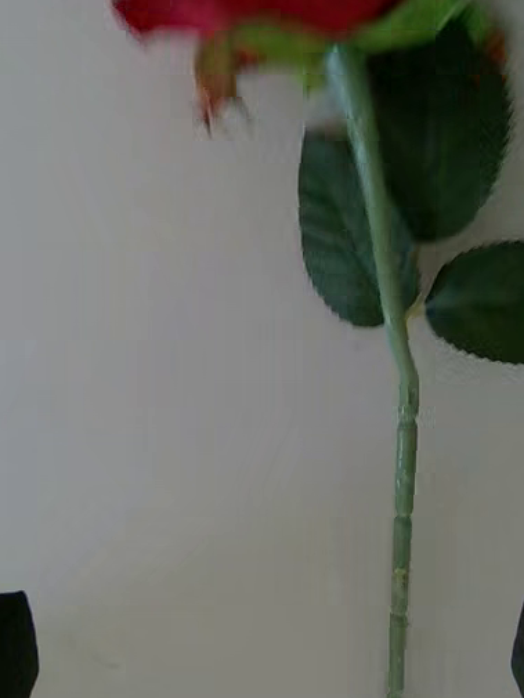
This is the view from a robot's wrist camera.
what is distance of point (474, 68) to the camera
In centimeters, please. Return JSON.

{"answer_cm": 14.1}

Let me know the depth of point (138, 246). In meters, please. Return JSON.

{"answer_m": 0.166}

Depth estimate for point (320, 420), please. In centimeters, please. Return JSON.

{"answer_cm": 17.1}

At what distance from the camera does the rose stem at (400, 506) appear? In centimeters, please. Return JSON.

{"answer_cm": 17.4}

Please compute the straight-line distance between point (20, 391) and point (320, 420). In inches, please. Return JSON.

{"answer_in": 3.8}

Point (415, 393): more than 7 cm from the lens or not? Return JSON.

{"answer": true}

